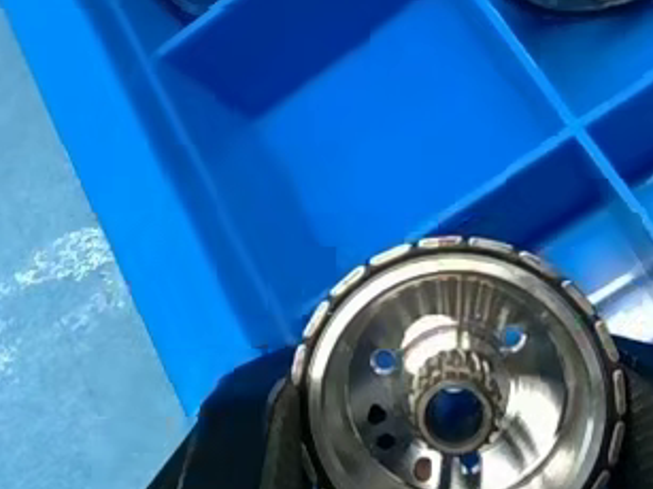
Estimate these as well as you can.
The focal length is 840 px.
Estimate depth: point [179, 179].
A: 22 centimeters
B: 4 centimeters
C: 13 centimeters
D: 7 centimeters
C
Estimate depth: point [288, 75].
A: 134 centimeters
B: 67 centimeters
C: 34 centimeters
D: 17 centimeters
D
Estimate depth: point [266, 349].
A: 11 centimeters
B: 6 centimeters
A
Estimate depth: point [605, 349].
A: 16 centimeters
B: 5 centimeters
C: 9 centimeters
C
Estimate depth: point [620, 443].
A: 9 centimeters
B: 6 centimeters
A
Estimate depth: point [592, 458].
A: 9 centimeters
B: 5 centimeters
A
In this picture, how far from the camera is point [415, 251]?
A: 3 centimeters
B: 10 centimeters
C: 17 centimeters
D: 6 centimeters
B
